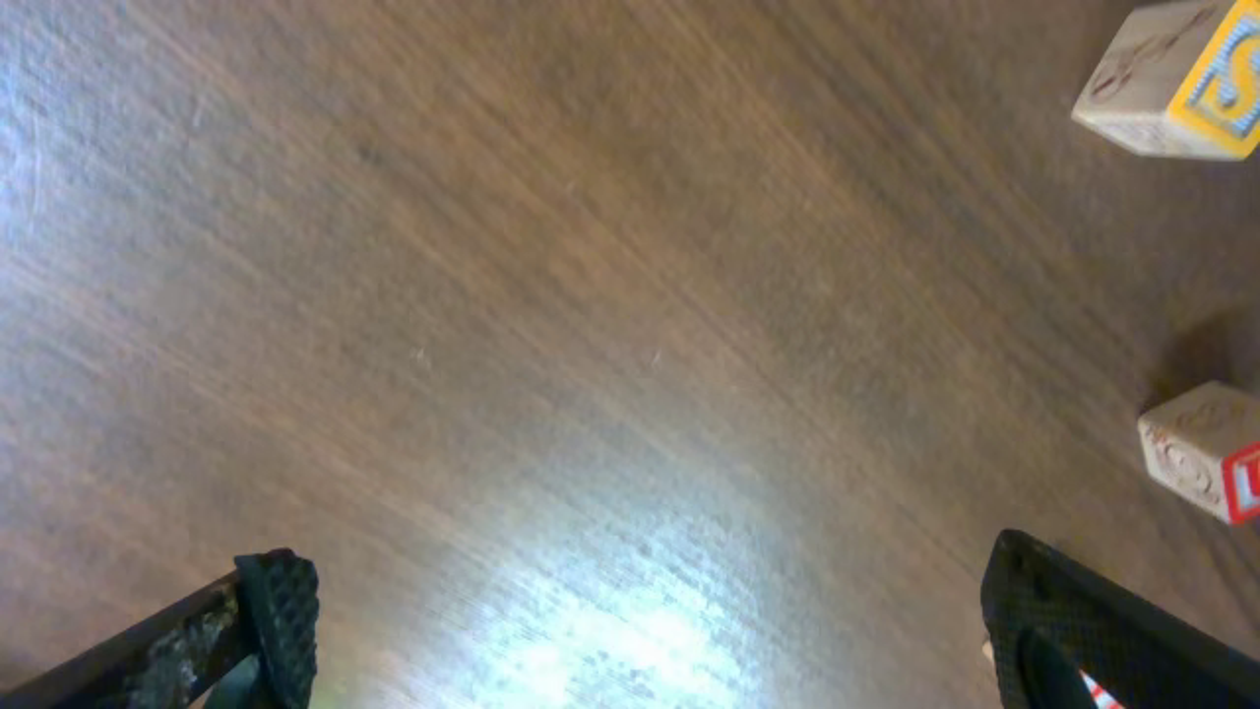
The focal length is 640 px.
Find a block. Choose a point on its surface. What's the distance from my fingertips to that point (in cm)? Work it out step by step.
Where the fingertips would meet: at (625, 581), depth ≈ 9.5 cm
Block: at (1201, 430), depth ≈ 21.1 cm
Ahead = object depth - fingertip depth = 21.1 - 9.5 = 11.6 cm
Right of the fingertips ≈ 19.1 cm
Down from the fingertips ≈ -0.9 cm
Straight-line distance = √(ahead² + right² + down²) = √(11.6² + 19.1² + (-0.9)²) = 22.4 cm
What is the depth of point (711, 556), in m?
0.226
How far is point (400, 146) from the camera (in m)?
0.166
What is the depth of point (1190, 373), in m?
0.224
